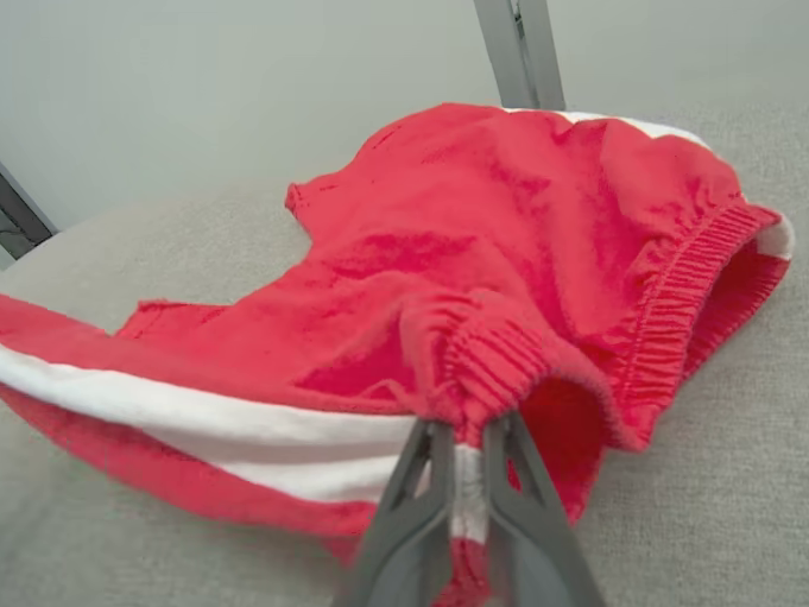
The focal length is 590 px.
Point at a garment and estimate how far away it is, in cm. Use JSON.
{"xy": [544, 259], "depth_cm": 24.7}
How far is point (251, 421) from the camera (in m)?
0.146
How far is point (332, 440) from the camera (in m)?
0.136
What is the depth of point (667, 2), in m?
0.595
